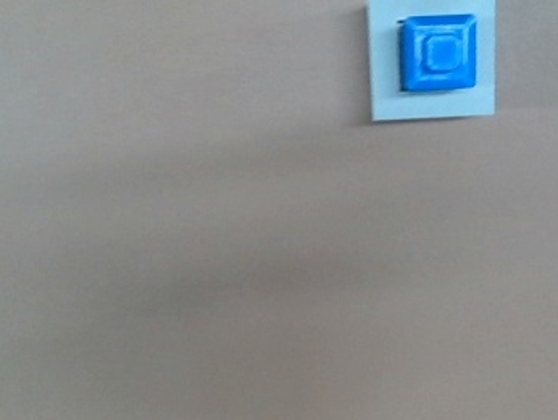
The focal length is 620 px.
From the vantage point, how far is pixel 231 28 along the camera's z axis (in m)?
0.552

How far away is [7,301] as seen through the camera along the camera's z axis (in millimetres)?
644

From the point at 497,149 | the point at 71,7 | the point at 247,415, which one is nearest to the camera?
the point at 497,149

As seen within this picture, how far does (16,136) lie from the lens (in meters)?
0.606

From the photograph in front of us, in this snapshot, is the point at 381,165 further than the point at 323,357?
No

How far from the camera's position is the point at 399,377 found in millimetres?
593

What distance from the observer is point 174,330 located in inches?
24.44

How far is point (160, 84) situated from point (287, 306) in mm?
231

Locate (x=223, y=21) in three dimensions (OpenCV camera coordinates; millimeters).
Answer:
(-45, -159, 552)

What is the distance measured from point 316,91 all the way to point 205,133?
0.107m

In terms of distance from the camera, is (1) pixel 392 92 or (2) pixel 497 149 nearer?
(1) pixel 392 92

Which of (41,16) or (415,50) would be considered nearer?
(415,50)

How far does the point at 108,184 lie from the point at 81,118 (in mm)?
63

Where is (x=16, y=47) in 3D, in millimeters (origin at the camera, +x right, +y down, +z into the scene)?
(-226, -140, 588)

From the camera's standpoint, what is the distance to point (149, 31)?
0.565 m

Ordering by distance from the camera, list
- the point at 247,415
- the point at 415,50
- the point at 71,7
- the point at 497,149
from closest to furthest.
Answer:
the point at 415,50
the point at 497,149
the point at 71,7
the point at 247,415

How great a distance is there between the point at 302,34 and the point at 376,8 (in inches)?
3.96

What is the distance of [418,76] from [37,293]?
1.387 ft

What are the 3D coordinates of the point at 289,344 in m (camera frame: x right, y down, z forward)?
(0.011, 0.132, 0.604)

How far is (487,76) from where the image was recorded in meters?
0.451

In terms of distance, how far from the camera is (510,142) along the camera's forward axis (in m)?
0.530

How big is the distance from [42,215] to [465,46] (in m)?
0.414

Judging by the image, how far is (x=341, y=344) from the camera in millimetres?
595
